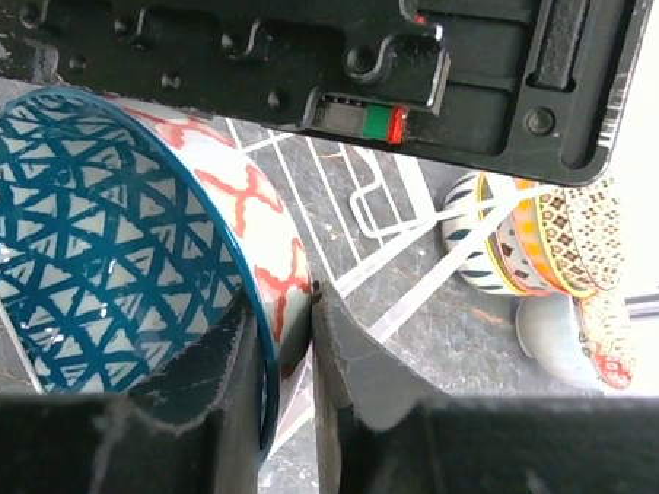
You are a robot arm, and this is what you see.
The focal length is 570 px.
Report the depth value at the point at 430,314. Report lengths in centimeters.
45.2
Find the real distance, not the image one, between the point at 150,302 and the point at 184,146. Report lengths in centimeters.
8.0
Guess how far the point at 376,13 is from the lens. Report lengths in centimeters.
8.0
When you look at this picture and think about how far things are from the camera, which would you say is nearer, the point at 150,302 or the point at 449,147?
point at 449,147
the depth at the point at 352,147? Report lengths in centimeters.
41.9
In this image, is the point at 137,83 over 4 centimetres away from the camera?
Yes
